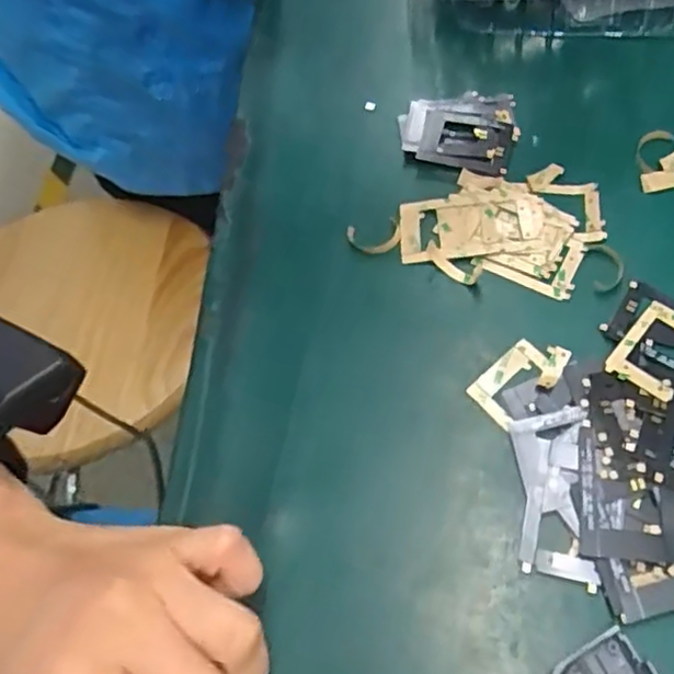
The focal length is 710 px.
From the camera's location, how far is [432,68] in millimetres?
466

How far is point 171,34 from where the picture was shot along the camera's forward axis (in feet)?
1.771

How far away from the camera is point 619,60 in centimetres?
44.9

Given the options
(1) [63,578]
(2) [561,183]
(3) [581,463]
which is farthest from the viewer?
(2) [561,183]

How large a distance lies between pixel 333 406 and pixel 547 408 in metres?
0.098

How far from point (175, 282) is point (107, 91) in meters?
0.213

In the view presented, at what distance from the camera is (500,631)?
0.950 ft

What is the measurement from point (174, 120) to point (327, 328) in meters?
0.335

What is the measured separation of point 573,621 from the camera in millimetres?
285

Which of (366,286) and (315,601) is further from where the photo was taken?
(366,286)

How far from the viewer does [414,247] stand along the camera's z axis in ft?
1.247

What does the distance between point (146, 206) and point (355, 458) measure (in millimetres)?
542

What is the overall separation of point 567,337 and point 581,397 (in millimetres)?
33

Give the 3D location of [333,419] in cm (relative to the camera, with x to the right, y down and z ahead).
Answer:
(0.1, 3.5, 34.2)

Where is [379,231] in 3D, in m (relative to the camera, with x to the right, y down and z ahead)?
(0.024, -0.058, 0.391)

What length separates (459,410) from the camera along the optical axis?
33.5cm

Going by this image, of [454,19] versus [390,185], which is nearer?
[390,185]

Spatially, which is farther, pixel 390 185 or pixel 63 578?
pixel 390 185

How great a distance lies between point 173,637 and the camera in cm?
26.6

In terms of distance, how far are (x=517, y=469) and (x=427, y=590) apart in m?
0.060

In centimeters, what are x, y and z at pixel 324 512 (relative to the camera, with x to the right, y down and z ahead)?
(-0.2, 7.1, 32.3)

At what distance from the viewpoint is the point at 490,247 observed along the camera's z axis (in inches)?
14.55

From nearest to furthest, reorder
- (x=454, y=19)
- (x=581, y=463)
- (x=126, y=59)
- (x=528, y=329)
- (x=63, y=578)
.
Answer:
(x=63, y=578) < (x=581, y=463) < (x=528, y=329) < (x=454, y=19) < (x=126, y=59)
